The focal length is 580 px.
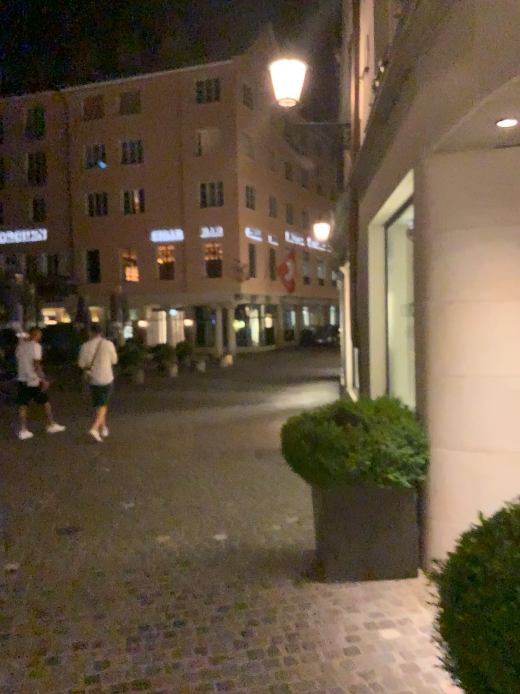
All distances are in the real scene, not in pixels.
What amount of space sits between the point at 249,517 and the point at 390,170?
305 centimetres

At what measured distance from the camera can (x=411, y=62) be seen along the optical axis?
12.0ft

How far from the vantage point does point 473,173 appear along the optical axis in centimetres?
354

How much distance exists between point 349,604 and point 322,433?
3.27 ft

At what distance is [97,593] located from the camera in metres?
3.68

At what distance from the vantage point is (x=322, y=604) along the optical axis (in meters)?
3.38

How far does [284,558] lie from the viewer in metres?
4.06

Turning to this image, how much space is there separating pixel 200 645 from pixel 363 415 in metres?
1.64

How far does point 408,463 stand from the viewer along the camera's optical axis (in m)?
3.68

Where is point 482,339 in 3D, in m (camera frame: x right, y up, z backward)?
(1.36, 0.00, -3.56)

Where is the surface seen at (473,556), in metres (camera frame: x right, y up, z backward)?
(0.54, -0.54, -1.47)

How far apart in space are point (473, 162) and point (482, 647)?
2926 millimetres

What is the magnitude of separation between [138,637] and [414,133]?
3.35m

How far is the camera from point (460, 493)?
3.65 m

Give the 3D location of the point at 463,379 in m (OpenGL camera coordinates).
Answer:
(1.26, -0.25, -3.62)

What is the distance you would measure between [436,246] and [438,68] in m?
1.02

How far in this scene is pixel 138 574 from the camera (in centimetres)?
393

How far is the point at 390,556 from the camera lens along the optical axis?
373 centimetres
